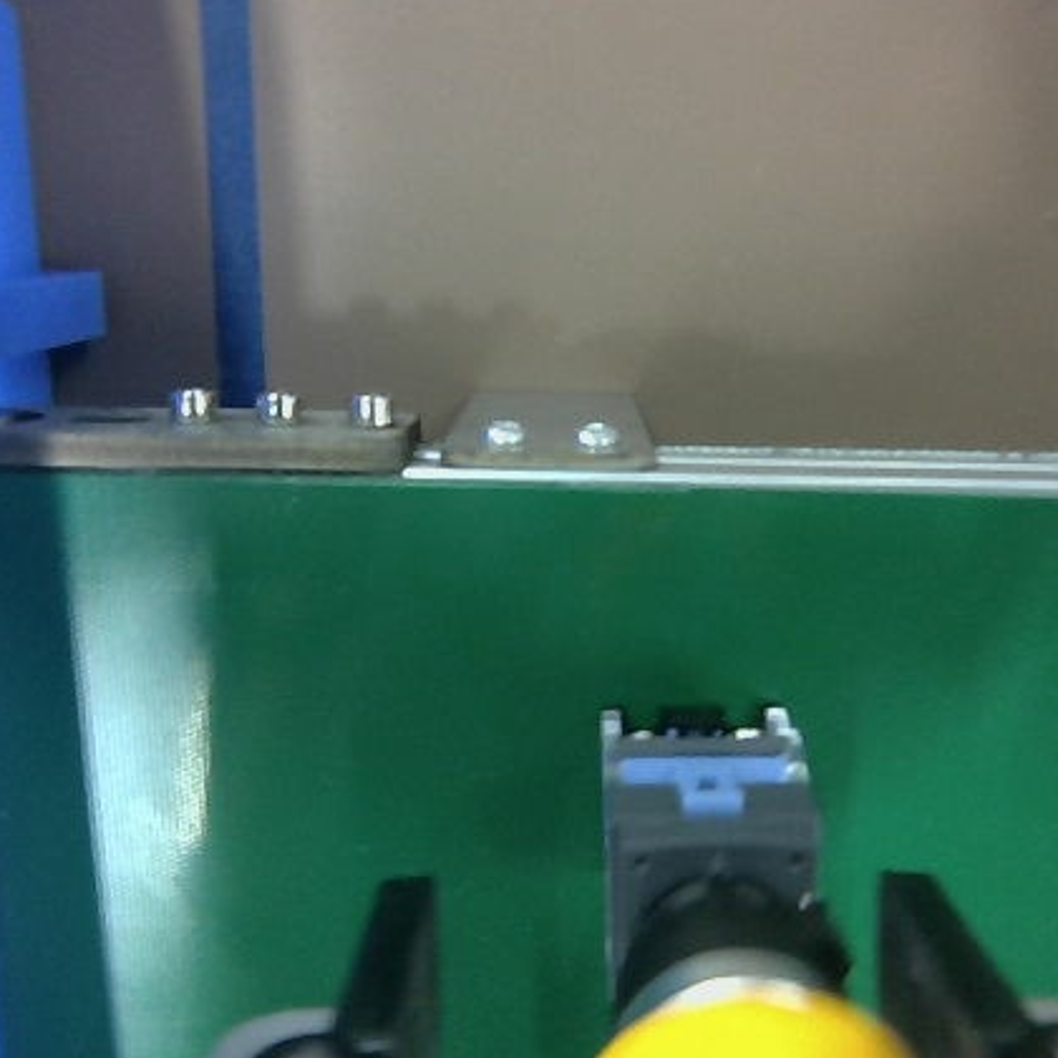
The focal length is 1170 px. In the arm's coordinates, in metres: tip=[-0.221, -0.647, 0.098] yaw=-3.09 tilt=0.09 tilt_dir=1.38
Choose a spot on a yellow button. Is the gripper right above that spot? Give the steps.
Yellow button: at (751, 1054)
Going straight down, the gripper lands at: (651, 937)
Error right in the image ≈ 0.009 m
Error up in the image ≈ 0.013 m (measured in the arm's xy plane; from this camera angle, the point appears below the landing spot)
Image right, in the arm's axes = (cos(yaw), sin(yaw)) = (cos(-3.09), sin(-3.09)) = (-0.999, -0.052)
Image up, in the arm's axes = (-sin(yaw), cos(yaw)) = (0.052, -0.999)
Move = error right · image right + error up · image up = 0.009 · (-0.999, -0.052) + 0.013 · (0.052, -0.999) = (-0.008, -0.013) m
Goal = tip + move = (-0.221, -0.647) + (-0.008, -0.013) = (-0.229, -0.660) m
Distance to move = √((-0.008)² + (-0.013)²) = 0.015 m
Lined up (within 0.02 m)? 0.015 < 0.02, so yes
